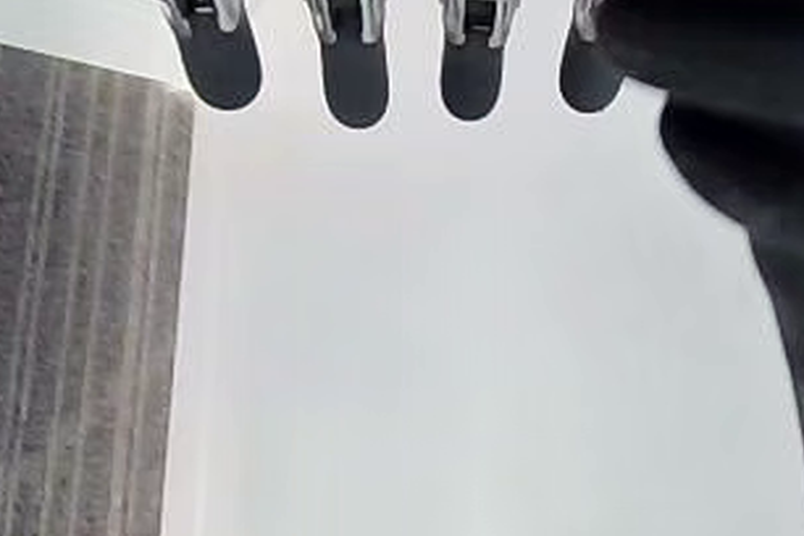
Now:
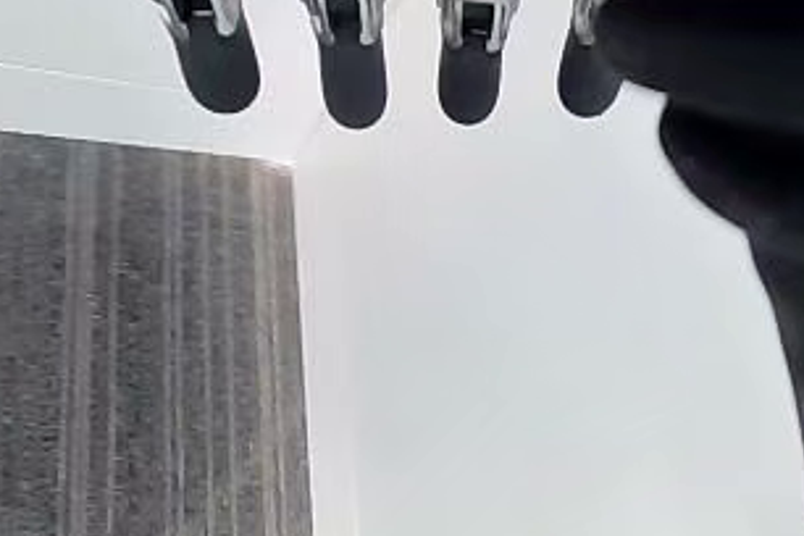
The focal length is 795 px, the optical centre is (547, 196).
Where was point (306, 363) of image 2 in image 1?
[181, 305]
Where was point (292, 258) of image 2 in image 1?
[182, 193]
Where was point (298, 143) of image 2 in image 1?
hidden
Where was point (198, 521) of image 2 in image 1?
[37, 459]
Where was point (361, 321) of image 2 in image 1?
[236, 271]
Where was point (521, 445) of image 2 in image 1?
[361, 430]
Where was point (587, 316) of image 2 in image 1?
[437, 306]
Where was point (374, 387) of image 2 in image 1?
[239, 342]
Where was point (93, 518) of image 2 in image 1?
out of view
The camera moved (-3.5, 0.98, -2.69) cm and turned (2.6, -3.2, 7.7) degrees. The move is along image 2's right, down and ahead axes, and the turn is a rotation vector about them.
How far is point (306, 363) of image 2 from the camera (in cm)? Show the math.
Match in image 1: (181, 305)
Lens distortion: small
Corrected for the turn = (181, 305) rotated by (-2.6, 3.2, -7.7) degrees = (250, 384)
Shift in x = 250 - 306 = -56 px
Pixels from centre = 250 - 547 = -297 px
Depth = (focal length · move right - pixels from centre · move ahead) / shift = (795 · (-3.5) - (-297) · (-2.69)) / (-56) = (-2782.5 - 798.93) / (-56) = -3581.43 / (-56) = 64.0 cm
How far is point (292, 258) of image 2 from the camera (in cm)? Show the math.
Match in image 1: (182, 193)
Lens distortion: small
Corrected for the turn = (182, 193) rotated by (-2.6, 3.2, -7.7) degrees = (239, 274)
Shift in x = 239 - 292 = -53 px
Pixels from centre = 239 - 547 = -308 px
Depth = (focal length · move right - pixels from centre · move ahead) / shift = (795 · (-3.5) - (-308) · (-2.69)) / (-53) = (-2782.5 - 828.52) / (-53) = -3611.02 / (-53) = 68.1 cm
